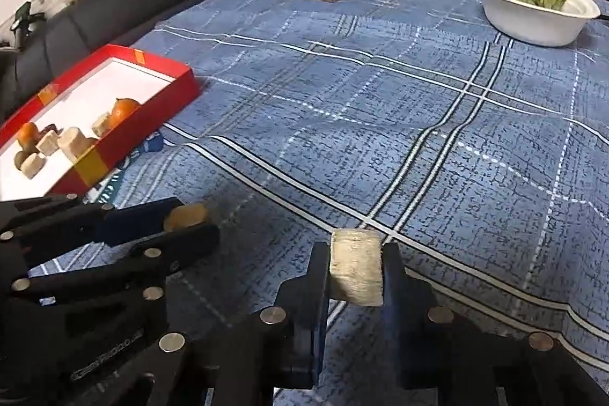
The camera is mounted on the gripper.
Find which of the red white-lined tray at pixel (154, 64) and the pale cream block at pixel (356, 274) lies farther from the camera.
the red white-lined tray
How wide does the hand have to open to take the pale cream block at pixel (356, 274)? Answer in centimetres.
1.7 centimetres
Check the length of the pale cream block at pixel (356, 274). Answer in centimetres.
2.6 centimetres
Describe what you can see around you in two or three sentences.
A pale block is held between two dark gripper fingers above a blue cloth patterned with stripes and writing. To the left is a red-edged box with a white inside, holding several pale blocks and some orange and brown items. Part of a white bowl with something green in it shows at the top right.
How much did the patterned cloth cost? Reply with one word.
Unknown
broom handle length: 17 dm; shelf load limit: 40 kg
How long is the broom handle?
It's 17 dm long.
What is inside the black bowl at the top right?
The bowl is white, not black, and it has something green in it.
